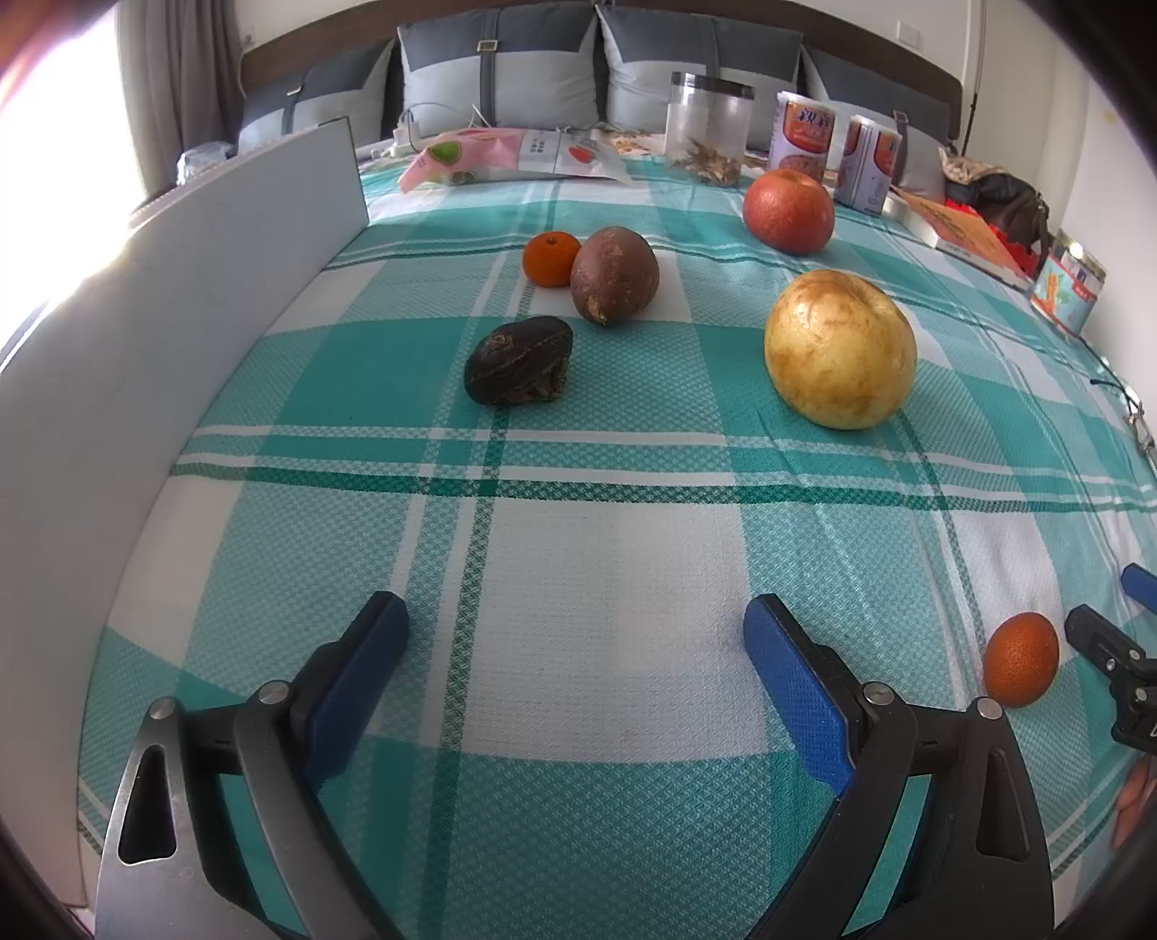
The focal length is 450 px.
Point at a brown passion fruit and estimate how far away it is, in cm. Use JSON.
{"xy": [613, 273], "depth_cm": 16.7}
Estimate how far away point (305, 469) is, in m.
0.14
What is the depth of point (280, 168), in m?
0.17
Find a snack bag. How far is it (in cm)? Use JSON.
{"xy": [507, 156], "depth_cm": 32.2}
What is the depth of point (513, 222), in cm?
27.4
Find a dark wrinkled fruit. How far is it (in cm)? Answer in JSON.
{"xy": [519, 360], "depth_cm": 14.2}
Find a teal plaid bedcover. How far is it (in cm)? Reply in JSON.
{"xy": [579, 550], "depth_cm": 12.6}
